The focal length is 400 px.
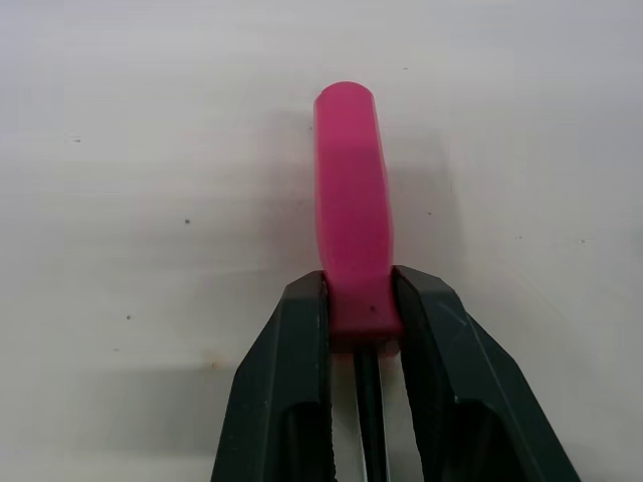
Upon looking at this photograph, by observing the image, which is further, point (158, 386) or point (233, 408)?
point (158, 386)

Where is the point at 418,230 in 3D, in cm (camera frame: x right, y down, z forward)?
(2.8, -0.4, 11.6)

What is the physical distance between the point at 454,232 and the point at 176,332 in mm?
83

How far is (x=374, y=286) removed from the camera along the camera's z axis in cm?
8.8

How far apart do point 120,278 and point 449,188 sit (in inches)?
4.06

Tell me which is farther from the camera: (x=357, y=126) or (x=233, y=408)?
(x=357, y=126)

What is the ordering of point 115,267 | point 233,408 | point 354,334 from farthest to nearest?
point 115,267, point 354,334, point 233,408

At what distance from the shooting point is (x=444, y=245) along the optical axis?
114mm

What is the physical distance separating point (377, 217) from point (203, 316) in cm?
5.0

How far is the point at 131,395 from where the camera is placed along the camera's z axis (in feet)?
0.294

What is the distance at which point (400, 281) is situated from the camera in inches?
3.40

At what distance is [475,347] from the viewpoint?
65mm

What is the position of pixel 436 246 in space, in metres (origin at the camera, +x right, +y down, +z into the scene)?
(0.032, 0.001, 0.113)

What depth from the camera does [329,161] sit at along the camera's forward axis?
108 mm

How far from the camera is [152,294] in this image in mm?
103

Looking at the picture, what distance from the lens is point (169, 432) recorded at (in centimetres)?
8.5

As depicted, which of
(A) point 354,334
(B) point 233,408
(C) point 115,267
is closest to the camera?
(B) point 233,408

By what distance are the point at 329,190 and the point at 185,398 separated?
0.200ft

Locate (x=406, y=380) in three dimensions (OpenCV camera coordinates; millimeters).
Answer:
(17, 29, 83)

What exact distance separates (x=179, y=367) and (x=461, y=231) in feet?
0.284

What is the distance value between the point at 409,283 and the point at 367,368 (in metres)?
0.020

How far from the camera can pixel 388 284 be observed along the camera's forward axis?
0.291 feet
